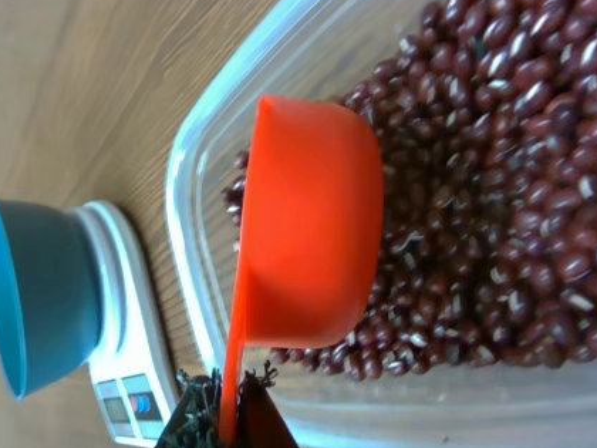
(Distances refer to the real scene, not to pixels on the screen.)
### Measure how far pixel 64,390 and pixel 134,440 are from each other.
About 0.289 m.

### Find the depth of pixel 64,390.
Roughly 0.613 m.

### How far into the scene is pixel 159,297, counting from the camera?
The depth is 0.358 m.

